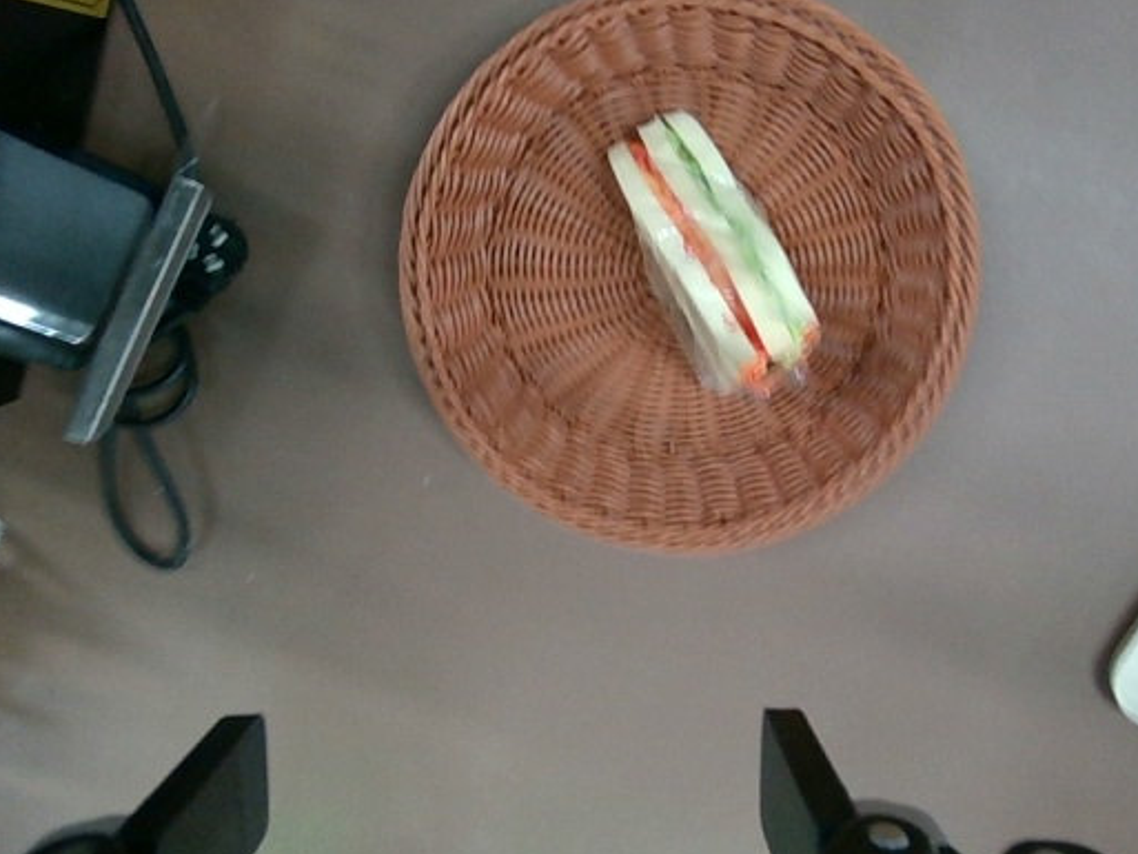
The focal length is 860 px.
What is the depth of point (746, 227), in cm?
39.3
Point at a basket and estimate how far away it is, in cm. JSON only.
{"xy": [502, 338], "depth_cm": 49.1}
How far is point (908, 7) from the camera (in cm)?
45.2
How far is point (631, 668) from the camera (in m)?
0.557
